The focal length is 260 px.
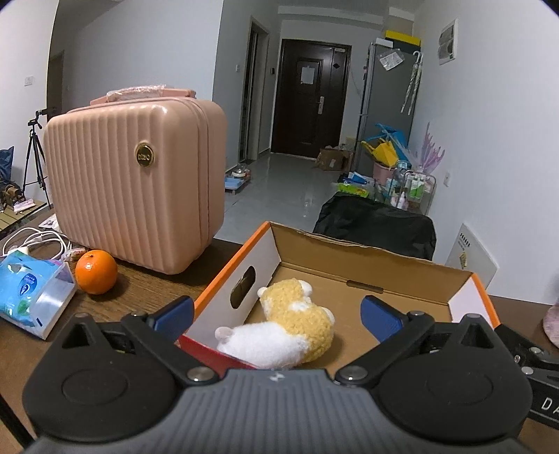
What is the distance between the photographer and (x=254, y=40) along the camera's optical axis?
2923 mm

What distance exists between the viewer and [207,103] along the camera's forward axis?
0.314 meters

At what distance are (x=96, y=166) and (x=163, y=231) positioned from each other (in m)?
0.135

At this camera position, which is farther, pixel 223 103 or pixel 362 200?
pixel 223 103

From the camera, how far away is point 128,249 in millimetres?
332

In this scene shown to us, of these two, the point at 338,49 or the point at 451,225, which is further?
the point at 338,49

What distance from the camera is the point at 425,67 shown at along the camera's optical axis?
74.83 inches

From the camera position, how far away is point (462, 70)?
1.139m

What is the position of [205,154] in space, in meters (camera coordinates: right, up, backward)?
(-0.092, 0.100, -0.313)

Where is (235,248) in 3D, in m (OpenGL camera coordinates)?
(-0.073, -0.025, -0.444)

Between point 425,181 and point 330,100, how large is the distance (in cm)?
307.9

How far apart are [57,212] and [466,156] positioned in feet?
5.683

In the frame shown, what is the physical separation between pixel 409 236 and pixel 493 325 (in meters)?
0.808

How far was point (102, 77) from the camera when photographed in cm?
230.0

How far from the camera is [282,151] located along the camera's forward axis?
4621 millimetres

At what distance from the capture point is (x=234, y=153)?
3208 mm

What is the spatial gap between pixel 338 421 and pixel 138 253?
357mm

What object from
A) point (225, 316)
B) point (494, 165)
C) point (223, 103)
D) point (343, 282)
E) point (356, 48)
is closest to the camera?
point (225, 316)

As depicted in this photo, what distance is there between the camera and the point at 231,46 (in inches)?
89.37

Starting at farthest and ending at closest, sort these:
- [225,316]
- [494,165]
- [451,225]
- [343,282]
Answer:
[451,225] → [494,165] → [343,282] → [225,316]

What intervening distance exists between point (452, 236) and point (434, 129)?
0.993 metres

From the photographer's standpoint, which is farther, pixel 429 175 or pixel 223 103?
pixel 223 103

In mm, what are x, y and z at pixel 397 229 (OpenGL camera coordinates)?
(484, 19, -991)
